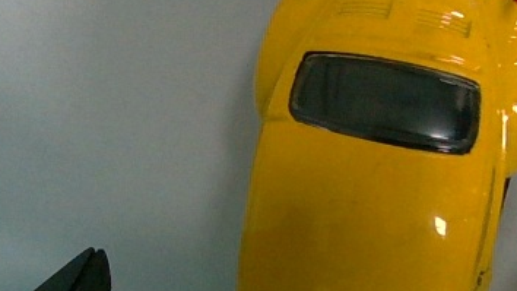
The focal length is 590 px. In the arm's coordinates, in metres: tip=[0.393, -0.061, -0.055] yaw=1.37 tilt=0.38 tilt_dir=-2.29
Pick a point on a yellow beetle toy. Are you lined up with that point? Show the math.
Yellow beetle toy: pixel (392, 208)
Where the gripper would land: (332, 252)
Offset right in the image ≈ 0.011 m
Offset up in the image ≈ 0.017 m
Image right, in the arm's axes = (cos(yaw), sin(yaw)) = (cos(1.37), sin(1.37)) = (0.199, 0.980)
Image up, in the arm's axes = (-sin(yaw), cos(yaw)) = (-0.980, 0.199)
Move = offset right × image right + offset up × image up = 0.011 × (0.199, 0.980) + 0.017 × (-0.980, 0.199) = (-0.014, 0.014) m
New position = tip + move = (0.393, -0.061) + (-0.014, 0.014) = (0.379, -0.047) m
Length of the move = √((-0.014)² + 0.014²) = 0.01980 m
Lined up (within 0.02 m)? 0.01980 < 0.02, so yes
